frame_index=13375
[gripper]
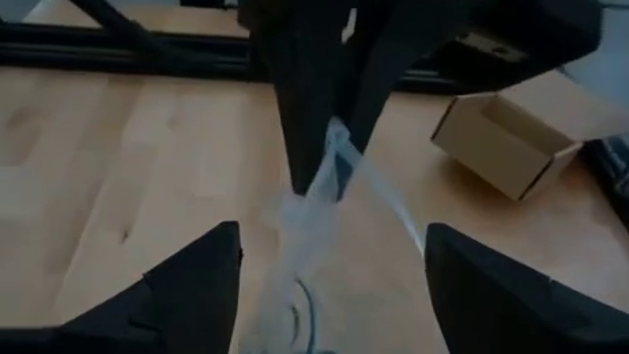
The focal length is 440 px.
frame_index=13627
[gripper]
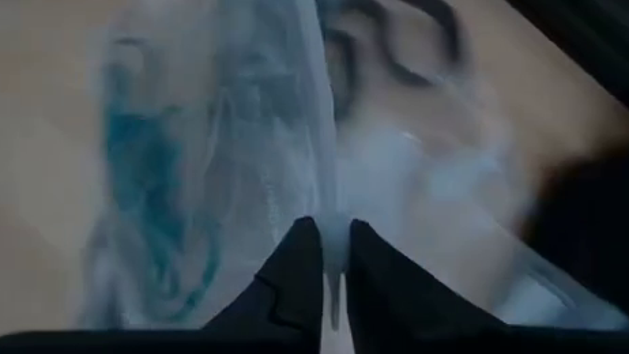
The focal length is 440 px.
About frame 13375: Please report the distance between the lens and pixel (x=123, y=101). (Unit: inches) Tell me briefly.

Measured from the camera, pixel (x=123, y=101) is 19.7 in away.

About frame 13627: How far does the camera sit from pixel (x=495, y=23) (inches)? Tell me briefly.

The depth of pixel (x=495, y=23) is 9.9 in.

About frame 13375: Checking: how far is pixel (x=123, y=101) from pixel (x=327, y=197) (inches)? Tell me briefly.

Measured in 3D, the distance from pixel (x=123, y=101) to pixel (x=327, y=197) is 16.9 in.

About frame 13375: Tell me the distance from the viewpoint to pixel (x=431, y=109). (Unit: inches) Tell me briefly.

Pixel (x=431, y=109) lies at roughly 21.9 in from the camera.

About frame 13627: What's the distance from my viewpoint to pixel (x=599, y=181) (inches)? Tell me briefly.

Pixel (x=599, y=181) appears at a camera distance of 9.5 in.

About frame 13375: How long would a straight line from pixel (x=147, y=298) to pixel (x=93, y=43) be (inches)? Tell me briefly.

As the crow flies, pixel (x=147, y=298) to pixel (x=93, y=43) is 22.8 in.

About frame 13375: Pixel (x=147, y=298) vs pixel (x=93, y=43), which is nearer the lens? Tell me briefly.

Pixel (x=147, y=298) and pixel (x=93, y=43) differ in depth, and the closer of them is pixel (x=147, y=298).

